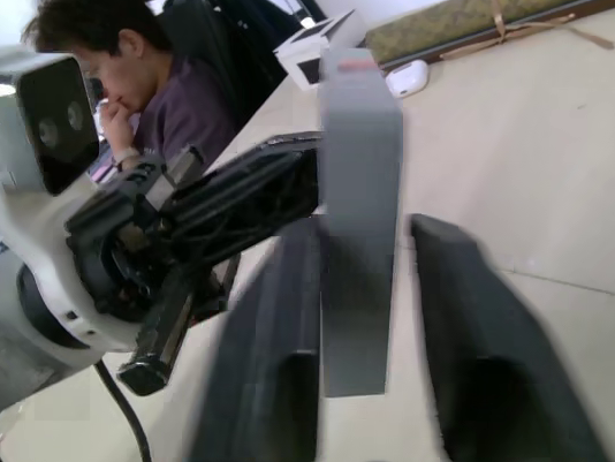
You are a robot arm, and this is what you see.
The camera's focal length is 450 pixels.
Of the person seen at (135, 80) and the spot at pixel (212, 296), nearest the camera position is the spot at pixel (212, 296).
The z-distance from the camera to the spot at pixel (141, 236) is 6.0 in.
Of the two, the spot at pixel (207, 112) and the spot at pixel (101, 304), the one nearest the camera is the spot at pixel (101, 304).
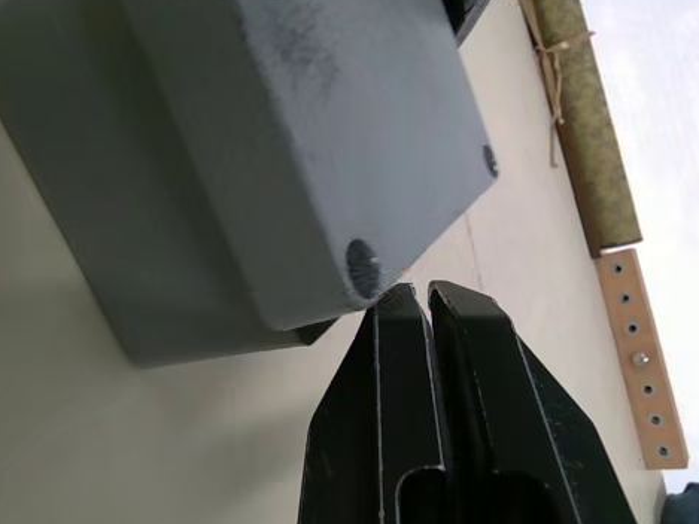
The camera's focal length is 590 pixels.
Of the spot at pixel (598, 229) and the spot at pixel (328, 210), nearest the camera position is the spot at pixel (328, 210).
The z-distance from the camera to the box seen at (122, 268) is 3.7 in.
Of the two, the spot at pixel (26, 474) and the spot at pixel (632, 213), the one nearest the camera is the spot at pixel (26, 474).
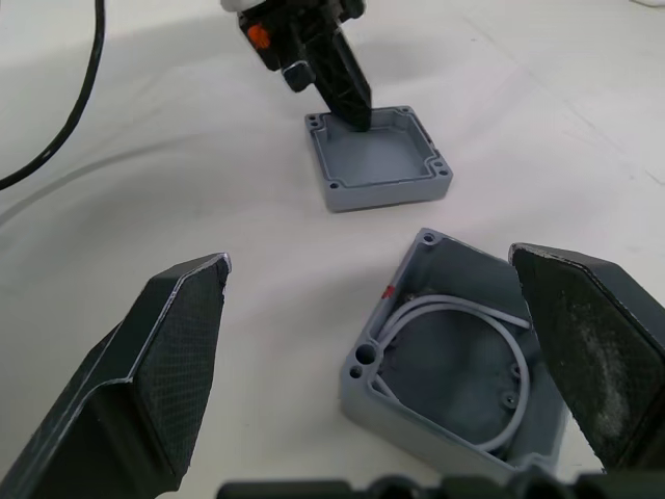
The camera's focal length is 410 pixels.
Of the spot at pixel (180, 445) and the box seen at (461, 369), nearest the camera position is the spot at pixel (180, 445).
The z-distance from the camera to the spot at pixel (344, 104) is 9.9 in.
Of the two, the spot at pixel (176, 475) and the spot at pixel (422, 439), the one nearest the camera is the spot at pixel (176, 475).
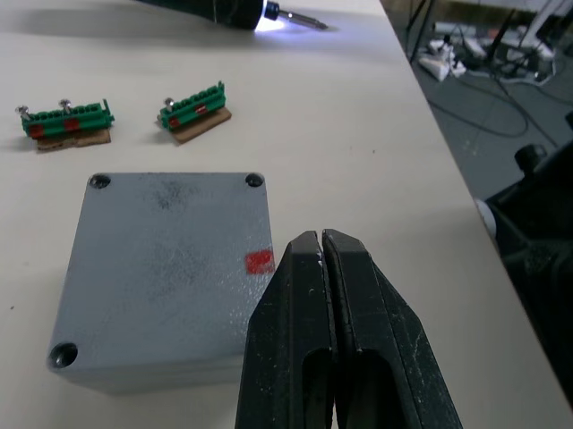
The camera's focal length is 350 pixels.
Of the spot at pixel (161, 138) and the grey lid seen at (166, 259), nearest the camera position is the grey lid seen at (166, 259).
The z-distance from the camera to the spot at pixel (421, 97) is 11.5 in.
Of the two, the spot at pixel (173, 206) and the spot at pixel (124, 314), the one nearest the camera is the spot at pixel (124, 314).
